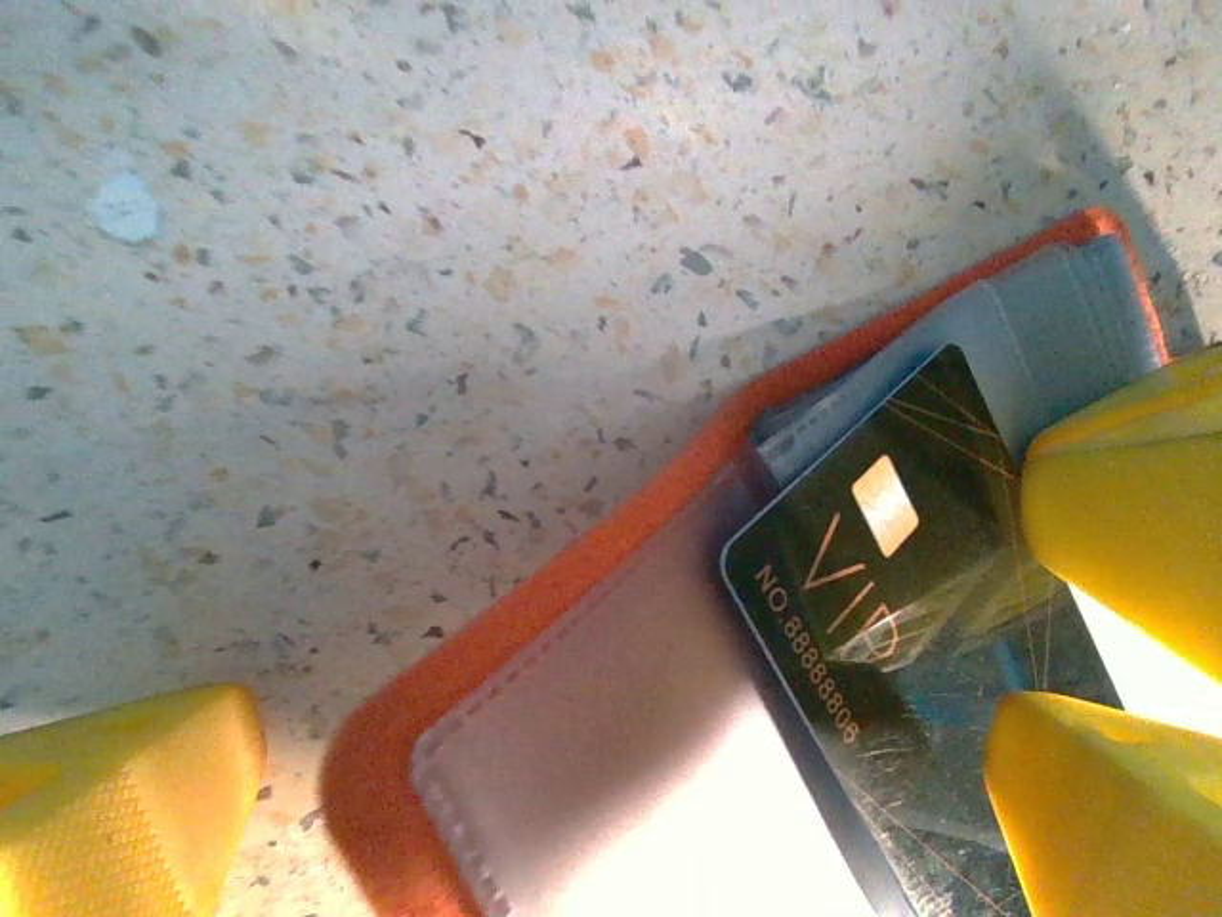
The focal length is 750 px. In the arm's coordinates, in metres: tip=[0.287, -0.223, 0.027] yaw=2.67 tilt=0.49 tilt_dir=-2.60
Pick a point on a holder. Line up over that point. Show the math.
Holder: at (516, 648)
Where the gripper would land: (603, 703)
Offset right in the picture ≈ -0.011 m
Offset up in the picture ≈ 0.009 m
Picture right, in the arm's axes = (cos(yaw), sin(yaw)) = (cos(2.67), sin(2.67)) = (-0.891, 0.454)
Picture up, in the arm's axes = (-sin(yaw), cos(yaw)) = (-0.454, -0.891)
Move = offset right × picture right + offset up × picture up = -0.011 × (-0.891, 0.454) + 0.009 × (-0.454, -0.891) = (0.006, -0.013) m
New position = tip + move = (0.287, -0.223) + (0.006, -0.013) = (0.293, -0.236) m
Length of the move = √(0.006² + (-0.013)²) = 0.014 m
Lined up to begin with (within 0.02 m)? 0.014 < 0.02, so yes
